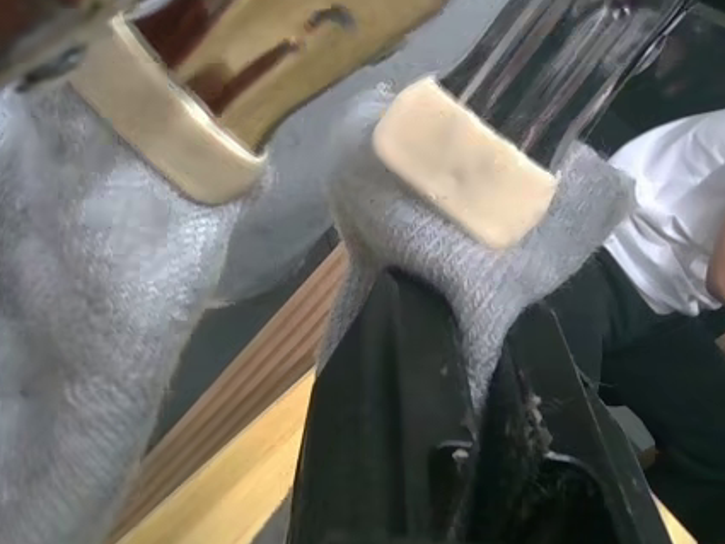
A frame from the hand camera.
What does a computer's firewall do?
A firewall monitors network traffic and blocks connections that its rules don't allow.
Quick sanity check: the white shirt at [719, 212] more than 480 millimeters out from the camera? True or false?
true
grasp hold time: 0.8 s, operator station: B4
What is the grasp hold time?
The grasp hold time is 0.8 s.
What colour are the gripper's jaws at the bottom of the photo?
The gripper's jaws are black.
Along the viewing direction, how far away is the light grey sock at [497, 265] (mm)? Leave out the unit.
73
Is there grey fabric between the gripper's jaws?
Yes, grey fabric is between the jaws.
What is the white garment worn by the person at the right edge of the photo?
A shirt
